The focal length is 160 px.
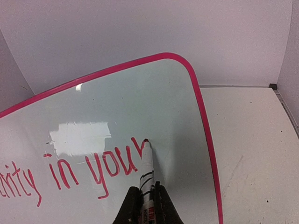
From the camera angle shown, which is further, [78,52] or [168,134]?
[78,52]

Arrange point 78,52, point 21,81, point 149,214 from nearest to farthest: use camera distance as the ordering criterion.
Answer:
point 149,214 < point 78,52 < point 21,81

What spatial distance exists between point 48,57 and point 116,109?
25.97 inches

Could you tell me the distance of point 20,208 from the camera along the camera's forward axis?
5.22 inches

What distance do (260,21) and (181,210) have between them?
0.51m

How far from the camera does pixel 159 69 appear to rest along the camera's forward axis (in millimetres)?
124

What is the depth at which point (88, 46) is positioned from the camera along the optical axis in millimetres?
522

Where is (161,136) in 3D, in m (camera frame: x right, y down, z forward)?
(0.012, 0.020, 0.129)

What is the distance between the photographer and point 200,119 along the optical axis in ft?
0.42

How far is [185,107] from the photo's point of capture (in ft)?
0.42

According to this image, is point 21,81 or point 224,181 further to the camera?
point 21,81

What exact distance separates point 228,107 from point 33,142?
0.44 meters

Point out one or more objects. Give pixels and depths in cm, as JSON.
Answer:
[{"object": "whiteboard", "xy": [140, 93], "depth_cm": 12.6}, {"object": "white marker", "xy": [148, 163], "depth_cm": 10.9}]

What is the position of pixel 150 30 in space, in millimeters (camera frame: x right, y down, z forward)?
(12, -250, 445)

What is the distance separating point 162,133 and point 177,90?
0.04 meters

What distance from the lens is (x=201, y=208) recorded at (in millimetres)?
133

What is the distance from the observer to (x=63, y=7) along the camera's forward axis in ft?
1.39

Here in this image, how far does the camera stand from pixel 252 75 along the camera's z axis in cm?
45.9
